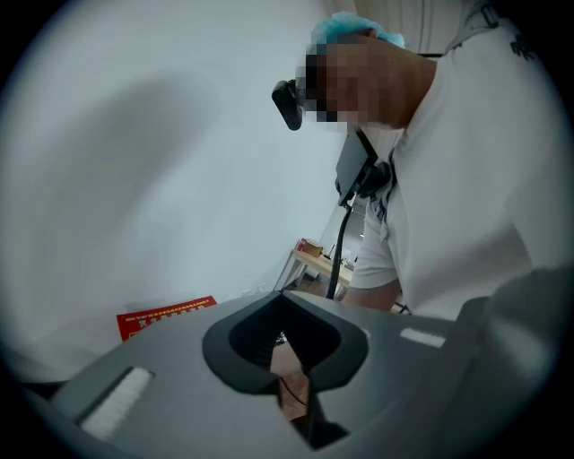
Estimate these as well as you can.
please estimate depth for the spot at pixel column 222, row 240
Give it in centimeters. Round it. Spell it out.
fifty-three centimetres
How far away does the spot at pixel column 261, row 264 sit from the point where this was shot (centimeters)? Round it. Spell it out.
eighty-five centimetres
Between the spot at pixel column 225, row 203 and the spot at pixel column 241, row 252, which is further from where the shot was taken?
the spot at pixel column 241, row 252
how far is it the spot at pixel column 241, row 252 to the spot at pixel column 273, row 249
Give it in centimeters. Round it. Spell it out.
twenty-seven centimetres
